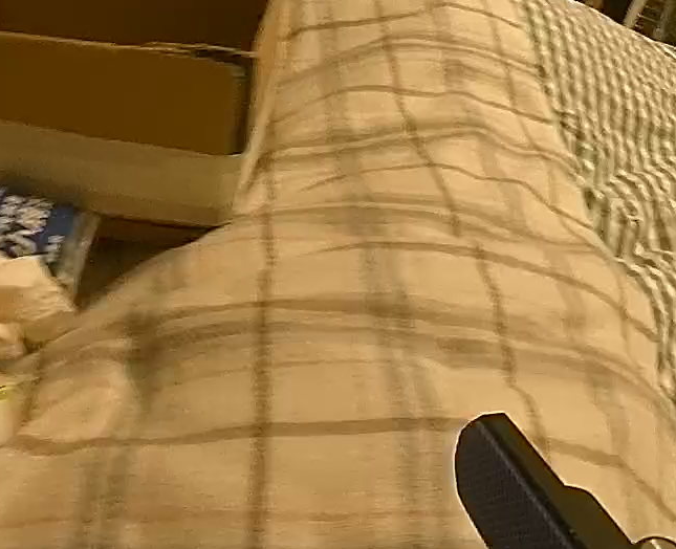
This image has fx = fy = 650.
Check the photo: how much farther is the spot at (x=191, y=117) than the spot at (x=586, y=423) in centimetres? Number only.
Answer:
5.8
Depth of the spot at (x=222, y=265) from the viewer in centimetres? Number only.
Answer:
27.9
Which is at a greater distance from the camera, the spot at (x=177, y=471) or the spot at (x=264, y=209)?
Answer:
spot at (x=264, y=209)
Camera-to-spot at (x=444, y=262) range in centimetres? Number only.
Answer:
26.7
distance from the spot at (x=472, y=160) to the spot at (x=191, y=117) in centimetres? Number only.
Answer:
17.6
